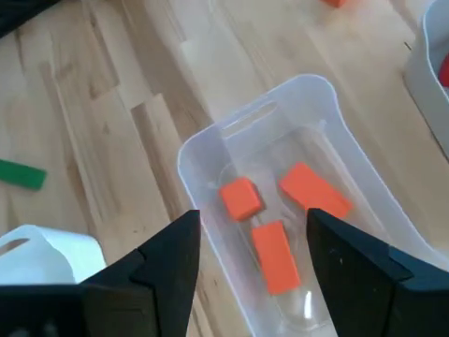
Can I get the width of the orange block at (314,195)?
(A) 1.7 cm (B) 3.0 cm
(B)
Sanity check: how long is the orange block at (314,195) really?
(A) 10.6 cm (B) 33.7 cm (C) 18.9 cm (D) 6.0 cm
(D)
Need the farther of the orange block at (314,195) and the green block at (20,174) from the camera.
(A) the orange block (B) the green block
(B)
